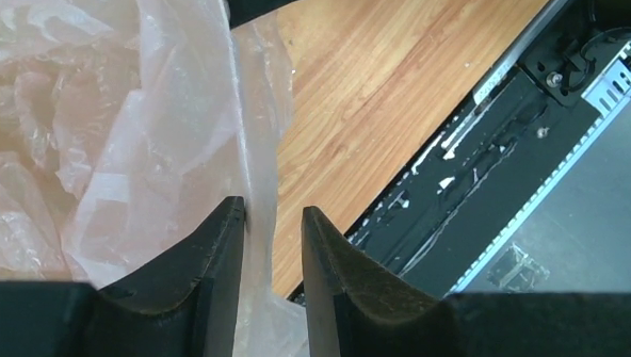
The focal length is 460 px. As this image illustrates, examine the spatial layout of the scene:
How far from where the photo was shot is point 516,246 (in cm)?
48.7

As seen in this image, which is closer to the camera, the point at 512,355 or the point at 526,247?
the point at 512,355

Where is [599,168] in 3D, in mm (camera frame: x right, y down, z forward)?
(286, -11, 489)

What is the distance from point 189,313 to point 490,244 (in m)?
0.460

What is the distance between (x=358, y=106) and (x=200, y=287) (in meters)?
0.359

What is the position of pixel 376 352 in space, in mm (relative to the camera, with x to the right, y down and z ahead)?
(6, 18, 51)

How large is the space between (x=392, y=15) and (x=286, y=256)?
241 mm

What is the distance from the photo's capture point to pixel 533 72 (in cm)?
44.6

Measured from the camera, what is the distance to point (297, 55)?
39.8 centimetres

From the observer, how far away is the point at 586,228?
501 millimetres

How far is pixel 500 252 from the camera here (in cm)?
48.4

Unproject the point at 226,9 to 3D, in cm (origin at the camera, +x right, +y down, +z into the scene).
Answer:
(-3.3, -6.2, 16.2)

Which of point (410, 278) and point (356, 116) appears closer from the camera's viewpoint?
point (356, 116)

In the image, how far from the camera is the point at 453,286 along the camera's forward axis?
0.480 m

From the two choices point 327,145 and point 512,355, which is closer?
point 512,355

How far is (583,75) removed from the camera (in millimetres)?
448

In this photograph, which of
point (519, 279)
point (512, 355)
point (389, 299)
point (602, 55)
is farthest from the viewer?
point (519, 279)

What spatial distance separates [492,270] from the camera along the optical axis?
0.487 meters

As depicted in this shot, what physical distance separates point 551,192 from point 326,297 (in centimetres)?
46.3

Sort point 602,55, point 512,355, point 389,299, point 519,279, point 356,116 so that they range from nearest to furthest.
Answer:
point 512,355 → point 389,299 → point 356,116 → point 602,55 → point 519,279

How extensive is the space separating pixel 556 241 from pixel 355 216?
217 millimetres

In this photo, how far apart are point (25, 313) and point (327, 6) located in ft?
1.309

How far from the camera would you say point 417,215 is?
1.505 ft
